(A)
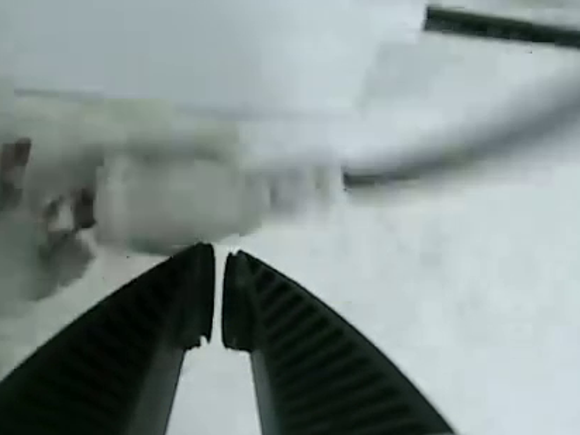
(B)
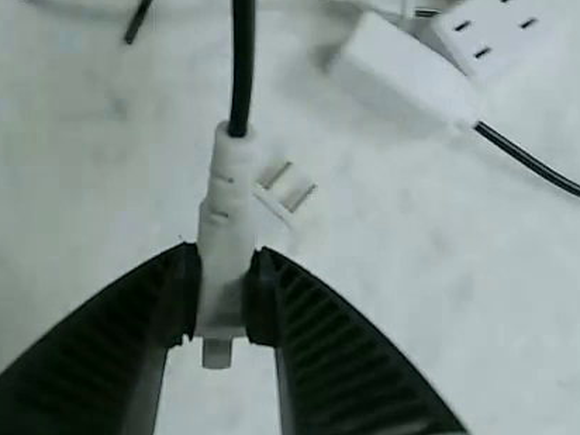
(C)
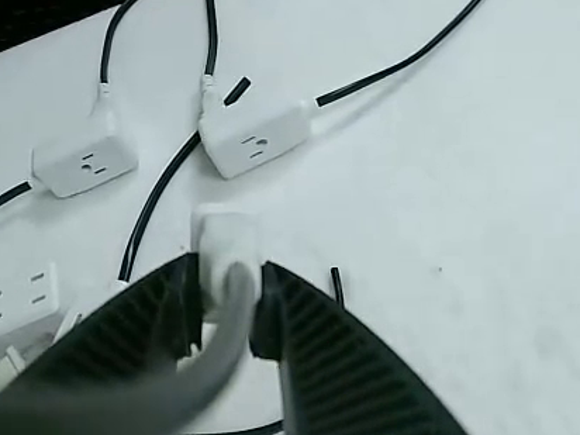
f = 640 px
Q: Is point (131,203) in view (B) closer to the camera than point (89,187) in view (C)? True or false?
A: True
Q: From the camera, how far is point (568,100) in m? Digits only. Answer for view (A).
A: 0.105
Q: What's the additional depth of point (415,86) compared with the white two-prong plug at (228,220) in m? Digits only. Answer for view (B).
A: 0.102
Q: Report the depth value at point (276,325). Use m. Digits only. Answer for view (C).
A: 0.120
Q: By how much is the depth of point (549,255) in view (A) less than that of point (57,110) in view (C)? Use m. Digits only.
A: 0.237
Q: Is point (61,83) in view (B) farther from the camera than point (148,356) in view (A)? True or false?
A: True
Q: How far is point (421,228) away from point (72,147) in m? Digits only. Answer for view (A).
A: 0.068
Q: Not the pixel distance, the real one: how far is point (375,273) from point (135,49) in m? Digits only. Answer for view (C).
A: 0.209
